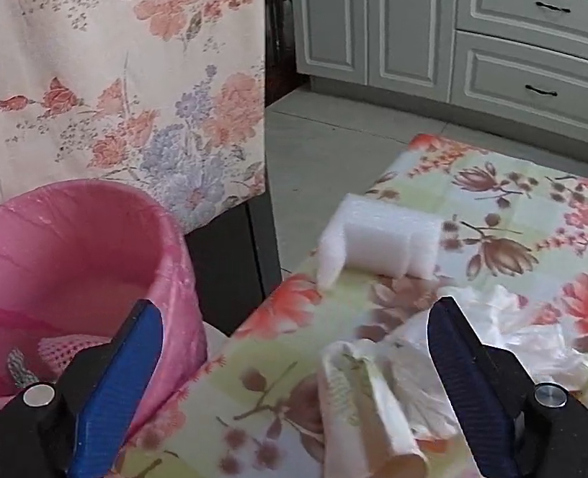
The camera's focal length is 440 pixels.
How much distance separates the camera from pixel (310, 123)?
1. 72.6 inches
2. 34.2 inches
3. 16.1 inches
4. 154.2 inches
1.

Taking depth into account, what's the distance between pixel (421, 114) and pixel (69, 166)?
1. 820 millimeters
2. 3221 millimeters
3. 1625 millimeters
3.

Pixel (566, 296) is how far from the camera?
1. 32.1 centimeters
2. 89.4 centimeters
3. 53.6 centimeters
1.

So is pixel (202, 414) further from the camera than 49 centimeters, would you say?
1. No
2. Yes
1.

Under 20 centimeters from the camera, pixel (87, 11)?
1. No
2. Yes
1.

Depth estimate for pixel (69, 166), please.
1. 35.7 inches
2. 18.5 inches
2.

